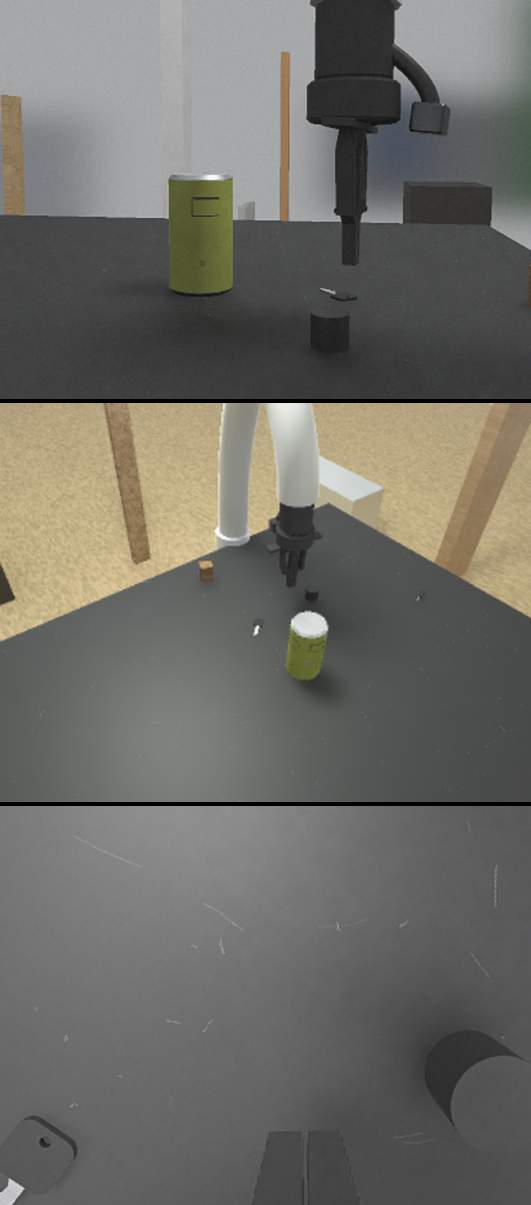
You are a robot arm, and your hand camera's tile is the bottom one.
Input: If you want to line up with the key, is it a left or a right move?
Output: Left
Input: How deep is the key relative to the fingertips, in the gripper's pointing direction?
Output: Approximately 4.7 cm
